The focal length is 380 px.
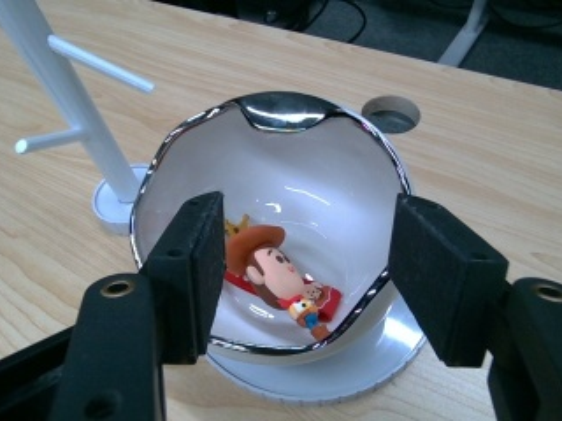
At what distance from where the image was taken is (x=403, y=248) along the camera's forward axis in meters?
0.10

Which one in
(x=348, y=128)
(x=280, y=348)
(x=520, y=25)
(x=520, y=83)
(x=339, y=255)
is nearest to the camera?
(x=280, y=348)

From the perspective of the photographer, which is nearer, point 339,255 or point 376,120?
point 339,255

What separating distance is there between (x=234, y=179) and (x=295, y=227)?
0.158ft

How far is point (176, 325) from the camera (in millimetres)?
75

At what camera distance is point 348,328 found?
152 millimetres

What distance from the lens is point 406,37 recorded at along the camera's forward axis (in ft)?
4.78

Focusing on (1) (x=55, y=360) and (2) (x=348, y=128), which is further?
(2) (x=348, y=128)

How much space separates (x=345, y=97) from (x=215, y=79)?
13.3 centimetres

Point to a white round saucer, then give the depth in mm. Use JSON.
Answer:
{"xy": [362, 360], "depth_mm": 205}

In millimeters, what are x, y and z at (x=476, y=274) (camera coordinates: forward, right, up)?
(72, 37, -12)

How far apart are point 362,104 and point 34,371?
1.070 feet

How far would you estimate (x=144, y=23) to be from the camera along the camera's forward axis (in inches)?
18.14

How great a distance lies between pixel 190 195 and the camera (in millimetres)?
220

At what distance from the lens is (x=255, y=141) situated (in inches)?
9.09

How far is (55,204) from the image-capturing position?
0.31 metres

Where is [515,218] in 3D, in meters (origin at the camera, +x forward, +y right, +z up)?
(0.263, 0.161, -0.005)

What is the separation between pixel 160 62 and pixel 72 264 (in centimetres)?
24.4
